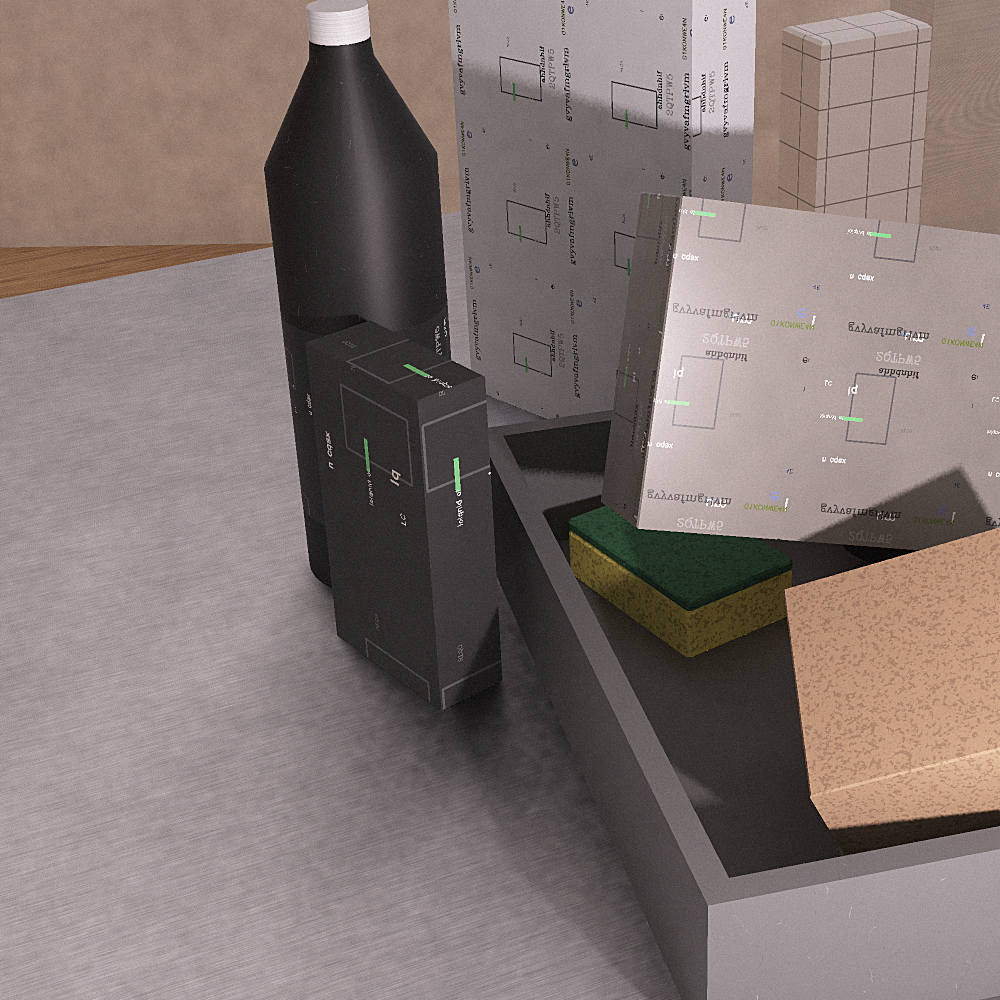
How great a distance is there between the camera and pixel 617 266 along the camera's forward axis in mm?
1071

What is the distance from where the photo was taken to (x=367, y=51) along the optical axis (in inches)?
34.70

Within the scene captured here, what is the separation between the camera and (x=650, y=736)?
742 mm

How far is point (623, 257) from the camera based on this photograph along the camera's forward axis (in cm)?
106.4

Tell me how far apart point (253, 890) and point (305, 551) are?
0.289m

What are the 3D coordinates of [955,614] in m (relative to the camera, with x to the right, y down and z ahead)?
(0.184, 0.046, 0.732)

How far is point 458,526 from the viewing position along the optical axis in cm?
85.4

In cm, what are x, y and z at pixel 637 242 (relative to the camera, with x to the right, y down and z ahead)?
(6.4, -12.1, 84.7)

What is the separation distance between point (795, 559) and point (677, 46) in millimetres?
286

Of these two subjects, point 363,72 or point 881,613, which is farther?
point 363,72

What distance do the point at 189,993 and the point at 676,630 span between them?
0.313m

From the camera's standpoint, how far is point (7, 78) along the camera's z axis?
12.287 ft

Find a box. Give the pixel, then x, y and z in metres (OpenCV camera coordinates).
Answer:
(408,509), at (-0.043, 0.004, 0.850)

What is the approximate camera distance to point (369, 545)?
89.3 centimetres

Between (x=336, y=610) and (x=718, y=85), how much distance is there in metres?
0.355

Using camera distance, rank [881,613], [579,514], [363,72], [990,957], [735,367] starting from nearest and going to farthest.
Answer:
[990,957]
[881,613]
[735,367]
[363,72]
[579,514]

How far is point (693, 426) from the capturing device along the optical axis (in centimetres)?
81.2

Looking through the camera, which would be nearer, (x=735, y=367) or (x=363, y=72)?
(x=735, y=367)
